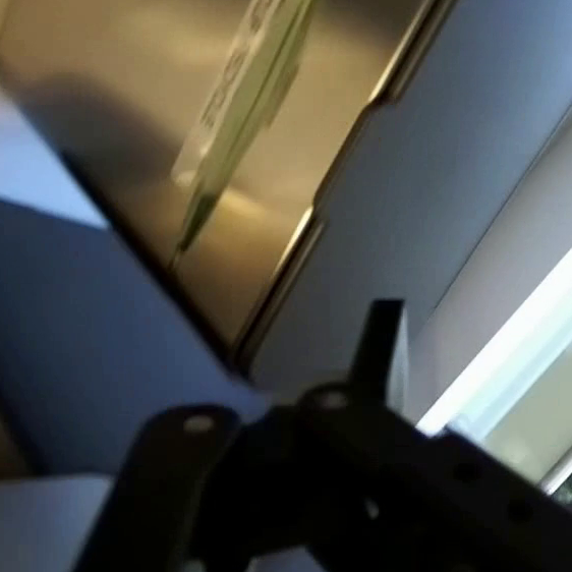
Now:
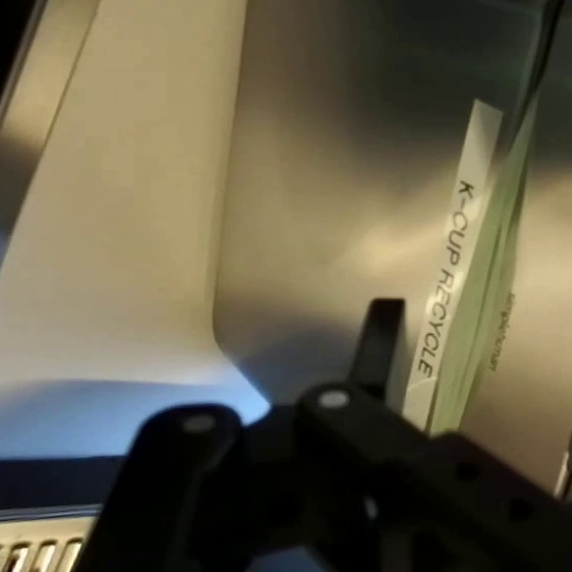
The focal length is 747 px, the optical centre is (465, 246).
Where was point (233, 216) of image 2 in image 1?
out of view
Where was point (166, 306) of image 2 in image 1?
out of view
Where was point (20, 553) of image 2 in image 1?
out of view
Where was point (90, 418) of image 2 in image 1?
out of view
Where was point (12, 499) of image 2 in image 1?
out of view
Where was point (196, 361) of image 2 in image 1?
out of view
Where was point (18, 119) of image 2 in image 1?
out of view
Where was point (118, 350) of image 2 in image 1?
out of view
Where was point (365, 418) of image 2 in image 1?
on the gripper
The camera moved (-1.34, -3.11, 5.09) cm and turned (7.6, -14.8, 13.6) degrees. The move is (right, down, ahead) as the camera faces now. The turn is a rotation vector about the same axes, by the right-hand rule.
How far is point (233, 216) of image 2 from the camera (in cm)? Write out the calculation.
Same point in image 1: out of view, so can't triangulate
Estimated depth ≈ 34.0 cm
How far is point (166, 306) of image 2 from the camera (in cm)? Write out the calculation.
Same point in image 1: out of view, so can't triangulate
Estimated depth ≈ 34.7 cm
